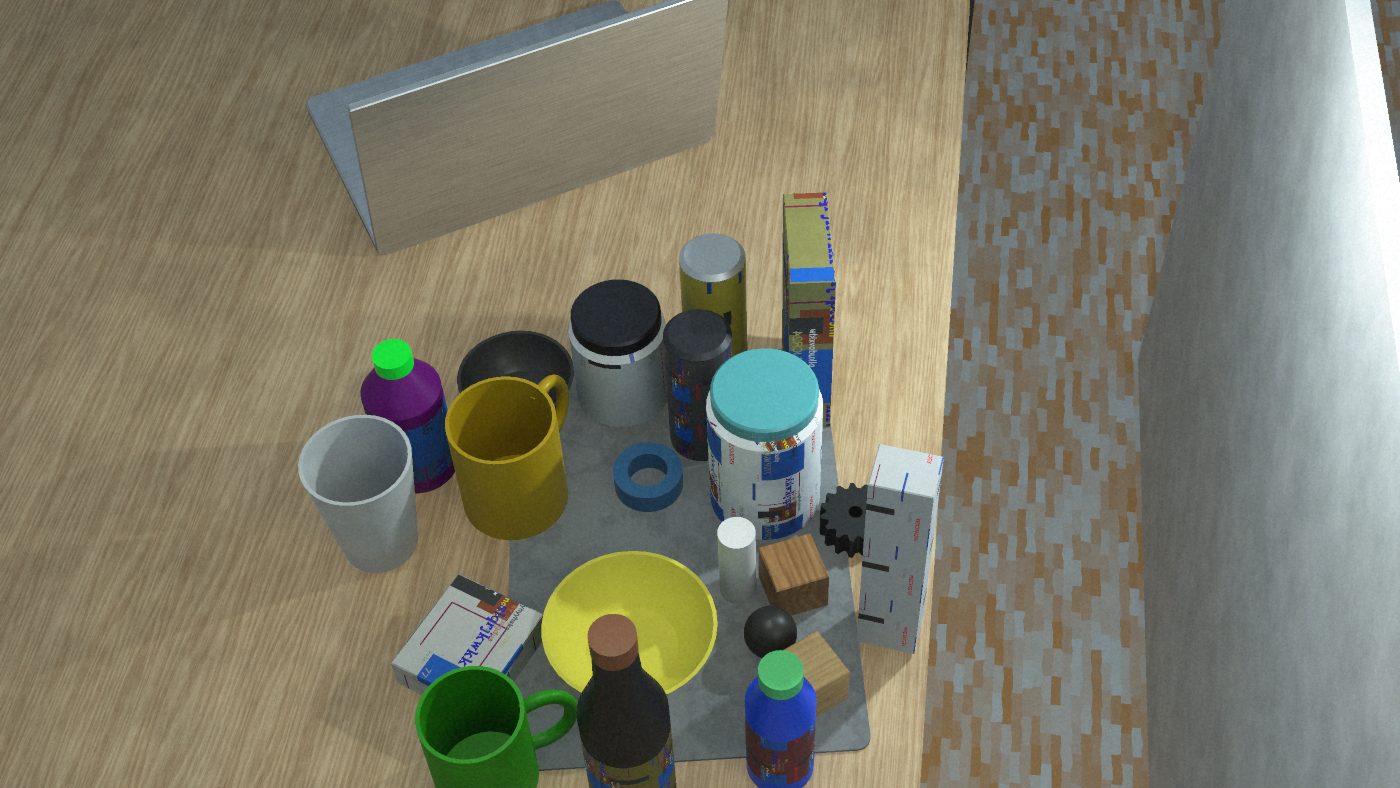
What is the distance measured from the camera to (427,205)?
1532mm

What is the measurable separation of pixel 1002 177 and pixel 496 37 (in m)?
1.17

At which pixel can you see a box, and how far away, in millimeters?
(809,287), 1293 millimeters

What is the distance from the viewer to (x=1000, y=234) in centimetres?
261.5

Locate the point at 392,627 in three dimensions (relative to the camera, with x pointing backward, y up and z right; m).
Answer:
(-1.323, -0.179, -0.235)

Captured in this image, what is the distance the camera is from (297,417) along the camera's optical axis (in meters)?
1.46

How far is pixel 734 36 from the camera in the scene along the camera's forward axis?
174.6 centimetres

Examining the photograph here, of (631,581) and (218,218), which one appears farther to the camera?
(218,218)

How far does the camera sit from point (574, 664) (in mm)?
1280

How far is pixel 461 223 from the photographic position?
1579 mm

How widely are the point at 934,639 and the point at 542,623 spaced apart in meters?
1.00

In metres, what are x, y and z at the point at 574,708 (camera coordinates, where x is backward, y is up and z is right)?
(-1.208, -0.220, -0.088)

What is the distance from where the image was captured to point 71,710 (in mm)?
1287

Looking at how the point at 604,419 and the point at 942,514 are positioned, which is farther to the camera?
the point at 942,514

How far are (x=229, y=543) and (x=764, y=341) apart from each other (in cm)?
47.4

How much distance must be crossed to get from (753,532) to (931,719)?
3.017 ft

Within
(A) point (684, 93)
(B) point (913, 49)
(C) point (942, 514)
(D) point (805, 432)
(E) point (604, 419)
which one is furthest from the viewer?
(C) point (942, 514)

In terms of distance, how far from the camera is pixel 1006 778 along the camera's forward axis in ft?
6.75
